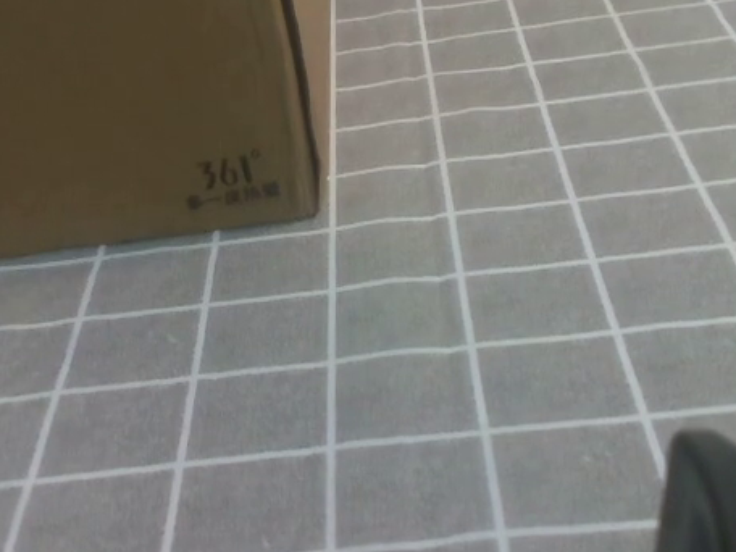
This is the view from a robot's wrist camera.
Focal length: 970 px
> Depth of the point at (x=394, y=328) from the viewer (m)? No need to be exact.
Roughly 0.34 metres
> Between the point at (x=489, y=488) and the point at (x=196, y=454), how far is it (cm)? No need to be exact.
Roughly 9 centimetres
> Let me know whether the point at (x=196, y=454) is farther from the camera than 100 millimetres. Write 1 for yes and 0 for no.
1
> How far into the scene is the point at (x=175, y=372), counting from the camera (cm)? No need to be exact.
Roughly 34 centimetres
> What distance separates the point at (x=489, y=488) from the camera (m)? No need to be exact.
Roughly 0.28 metres
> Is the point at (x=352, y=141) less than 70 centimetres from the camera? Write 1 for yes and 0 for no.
1
